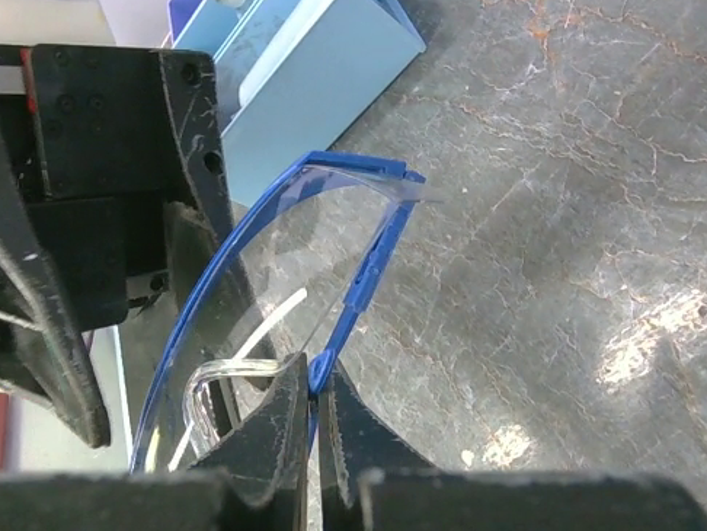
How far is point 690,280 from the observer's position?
0.22m

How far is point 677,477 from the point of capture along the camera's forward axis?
0.20 m

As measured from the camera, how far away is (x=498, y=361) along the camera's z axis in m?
0.27

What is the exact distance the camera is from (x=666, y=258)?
0.746 ft

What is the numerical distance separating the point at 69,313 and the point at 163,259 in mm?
58

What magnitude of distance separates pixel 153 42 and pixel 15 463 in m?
0.58

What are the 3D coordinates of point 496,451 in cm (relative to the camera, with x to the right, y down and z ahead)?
(6.4, 8.3, 25.3)

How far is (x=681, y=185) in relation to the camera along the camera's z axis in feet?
0.76

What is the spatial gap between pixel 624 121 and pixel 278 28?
24.0 centimetres

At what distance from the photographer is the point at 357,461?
0.256 ft

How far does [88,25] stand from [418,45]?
0.22 meters

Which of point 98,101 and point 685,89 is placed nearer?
point 98,101

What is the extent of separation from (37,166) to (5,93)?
0.02 m

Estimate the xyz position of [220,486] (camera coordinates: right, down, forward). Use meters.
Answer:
(-0.008, 0.013, 0.033)

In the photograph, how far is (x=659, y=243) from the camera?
0.758ft

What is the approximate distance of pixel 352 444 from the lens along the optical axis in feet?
0.28

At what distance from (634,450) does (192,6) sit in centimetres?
49.4

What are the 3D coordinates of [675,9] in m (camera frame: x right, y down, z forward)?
(0.137, -0.109, 0.254)

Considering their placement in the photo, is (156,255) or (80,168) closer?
(80,168)

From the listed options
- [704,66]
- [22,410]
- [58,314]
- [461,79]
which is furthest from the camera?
[22,410]

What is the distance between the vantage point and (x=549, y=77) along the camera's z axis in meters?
0.29

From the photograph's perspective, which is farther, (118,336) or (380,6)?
(118,336)

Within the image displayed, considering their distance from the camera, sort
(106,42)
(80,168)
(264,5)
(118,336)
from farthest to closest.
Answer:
(118,336) → (264,5) → (106,42) → (80,168)
